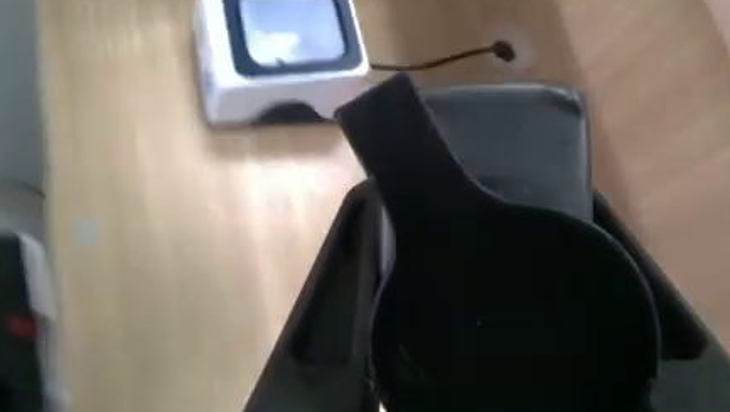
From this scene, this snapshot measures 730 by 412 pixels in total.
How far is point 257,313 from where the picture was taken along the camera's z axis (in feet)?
1.27

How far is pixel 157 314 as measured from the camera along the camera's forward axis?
14.51 inches

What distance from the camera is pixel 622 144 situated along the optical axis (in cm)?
52.0

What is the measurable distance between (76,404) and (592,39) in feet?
1.75

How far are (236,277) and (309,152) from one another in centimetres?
11.5

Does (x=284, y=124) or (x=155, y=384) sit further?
(x=284, y=124)

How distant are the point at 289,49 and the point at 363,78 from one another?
5.5cm

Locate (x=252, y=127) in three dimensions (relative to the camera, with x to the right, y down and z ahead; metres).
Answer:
(-0.085, -0.060, 0.437)

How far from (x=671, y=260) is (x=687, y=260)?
15mm

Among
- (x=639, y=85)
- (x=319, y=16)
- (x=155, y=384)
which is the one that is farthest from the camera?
(x=639, y=85)

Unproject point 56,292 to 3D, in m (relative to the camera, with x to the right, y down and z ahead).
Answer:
(-0.191, 0.054, 0.362)

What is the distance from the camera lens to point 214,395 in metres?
0.36

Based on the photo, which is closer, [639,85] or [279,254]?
[279,254]

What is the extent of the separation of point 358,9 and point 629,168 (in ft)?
0.98

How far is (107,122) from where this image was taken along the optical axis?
40.7 centimetres

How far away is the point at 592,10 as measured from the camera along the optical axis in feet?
1.78

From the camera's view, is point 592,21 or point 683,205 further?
point 592,21

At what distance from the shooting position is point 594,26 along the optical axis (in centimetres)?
54.1

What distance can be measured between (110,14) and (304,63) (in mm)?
161

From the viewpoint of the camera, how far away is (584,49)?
556 millimetres

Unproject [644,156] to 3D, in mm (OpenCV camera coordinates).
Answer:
(264, -48, 497)

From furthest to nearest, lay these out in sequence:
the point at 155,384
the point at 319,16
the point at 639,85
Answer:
the point at 639,85, the point at 319,16, the point at 155,384

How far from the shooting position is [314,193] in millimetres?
432
